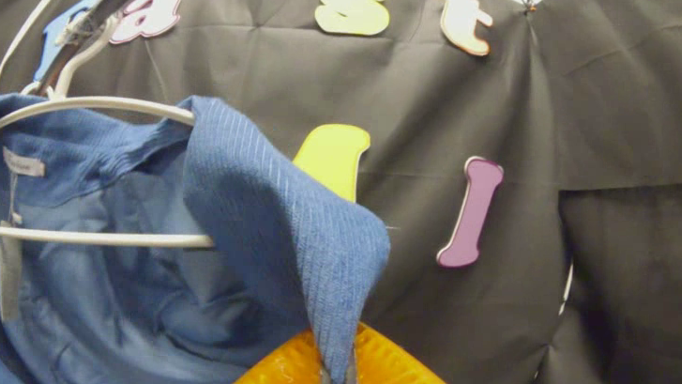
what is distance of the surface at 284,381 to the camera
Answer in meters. 0.082 meters.
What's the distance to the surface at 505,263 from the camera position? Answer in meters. 0.683 meters.
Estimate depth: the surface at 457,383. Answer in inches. 24.6 inches.
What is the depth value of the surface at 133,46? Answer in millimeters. 521 millimeters.
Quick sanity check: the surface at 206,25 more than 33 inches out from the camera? No.
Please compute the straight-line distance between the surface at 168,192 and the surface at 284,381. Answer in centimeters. 13.3 centimeters.
